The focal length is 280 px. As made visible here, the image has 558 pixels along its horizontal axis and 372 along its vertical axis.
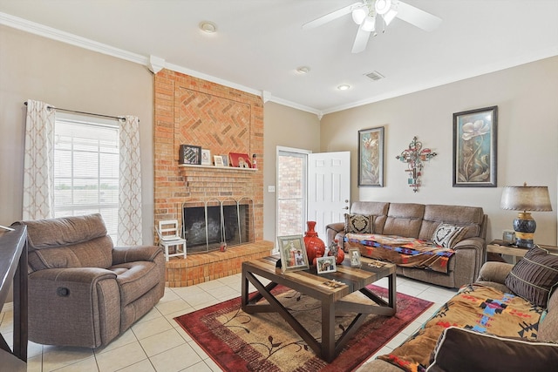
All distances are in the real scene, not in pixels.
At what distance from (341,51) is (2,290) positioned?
344 cm

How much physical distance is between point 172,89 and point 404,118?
11.7 feet

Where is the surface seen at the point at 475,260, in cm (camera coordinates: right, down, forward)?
(215, 82, 304)

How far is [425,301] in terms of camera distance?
2.90m

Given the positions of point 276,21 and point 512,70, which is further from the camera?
point 512,70

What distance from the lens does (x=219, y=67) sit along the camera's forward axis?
3.71 meters

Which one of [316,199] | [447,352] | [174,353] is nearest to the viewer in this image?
[447,352]

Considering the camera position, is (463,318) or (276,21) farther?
(276,21)

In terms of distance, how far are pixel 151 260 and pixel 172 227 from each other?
109 centimetres

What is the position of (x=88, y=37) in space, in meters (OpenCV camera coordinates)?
(-2.06, -1.60, 3.00)

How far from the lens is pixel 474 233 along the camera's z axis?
3441 millimetres

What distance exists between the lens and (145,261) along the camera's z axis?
2.61 meters

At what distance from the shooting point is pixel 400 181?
4551 mm

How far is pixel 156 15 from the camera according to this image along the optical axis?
2.58 m

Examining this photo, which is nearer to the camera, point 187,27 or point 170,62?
point 187,27

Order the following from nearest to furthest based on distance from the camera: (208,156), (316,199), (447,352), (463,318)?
(447,352) < (463,318) < (208,156) < (316,199)

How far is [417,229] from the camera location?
402cm

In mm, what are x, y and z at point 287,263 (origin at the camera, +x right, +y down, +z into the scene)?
(71, 664, 2375)

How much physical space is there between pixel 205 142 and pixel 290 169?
6.40ft

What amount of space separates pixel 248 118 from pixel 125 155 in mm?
1981

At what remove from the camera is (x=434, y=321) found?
5.41ft

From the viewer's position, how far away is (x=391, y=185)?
15.3 ft

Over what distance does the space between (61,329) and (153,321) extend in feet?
2.22
